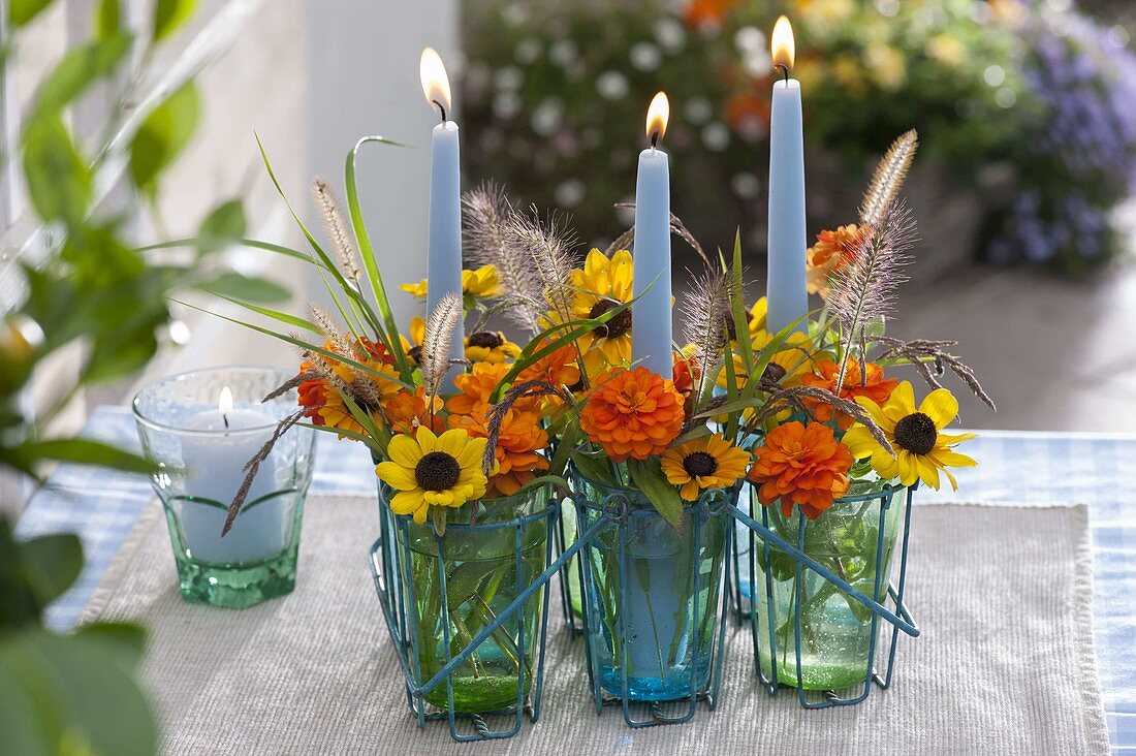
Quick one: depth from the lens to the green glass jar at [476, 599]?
0.954 meters
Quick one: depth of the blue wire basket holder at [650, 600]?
0.962 meters
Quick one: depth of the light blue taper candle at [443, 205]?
0.970 meters
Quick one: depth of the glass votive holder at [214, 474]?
1.074 meters
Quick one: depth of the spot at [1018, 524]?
1.209 meters
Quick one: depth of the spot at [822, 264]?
1.028 meters
